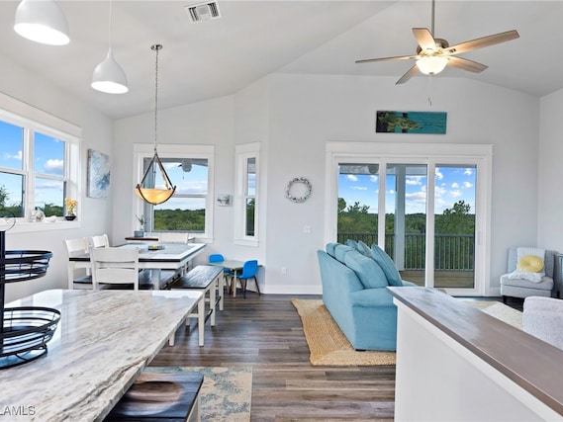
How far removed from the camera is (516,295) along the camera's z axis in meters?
4.83

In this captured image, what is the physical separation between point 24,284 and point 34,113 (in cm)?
190

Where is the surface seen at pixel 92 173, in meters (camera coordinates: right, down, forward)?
(-2.87, -0.57, 5.16)

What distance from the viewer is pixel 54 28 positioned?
1630mm

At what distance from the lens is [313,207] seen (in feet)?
17.6

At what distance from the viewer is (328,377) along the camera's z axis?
267cm

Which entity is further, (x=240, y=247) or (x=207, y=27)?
(x=240, y=247)

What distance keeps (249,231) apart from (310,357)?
3015 millimetres

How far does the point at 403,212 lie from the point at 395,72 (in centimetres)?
221

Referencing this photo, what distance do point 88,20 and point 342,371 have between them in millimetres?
3792

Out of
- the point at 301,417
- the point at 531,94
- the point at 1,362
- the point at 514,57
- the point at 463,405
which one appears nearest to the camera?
the point at 1,362

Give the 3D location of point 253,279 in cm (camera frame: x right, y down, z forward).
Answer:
(-45, 110, 547)

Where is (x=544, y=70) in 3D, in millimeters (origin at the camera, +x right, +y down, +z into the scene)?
(3641, -1944, 4675)

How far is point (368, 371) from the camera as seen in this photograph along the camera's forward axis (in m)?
2.79

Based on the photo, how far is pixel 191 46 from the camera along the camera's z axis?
3.97 metres

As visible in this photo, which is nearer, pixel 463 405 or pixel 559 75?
pixel 463 405

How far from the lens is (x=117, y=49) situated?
3709 millimetres

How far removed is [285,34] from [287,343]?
356 centimetres

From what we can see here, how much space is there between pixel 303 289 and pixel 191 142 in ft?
10.4

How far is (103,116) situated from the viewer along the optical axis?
5532mm

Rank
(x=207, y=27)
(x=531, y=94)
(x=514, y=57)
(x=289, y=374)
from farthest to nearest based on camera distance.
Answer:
(x=531, y=94) > (x=514, y=57) > (x=207, y=27) > (x=289, y=374)

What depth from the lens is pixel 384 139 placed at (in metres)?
5.43

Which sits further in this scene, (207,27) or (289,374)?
(207,27)
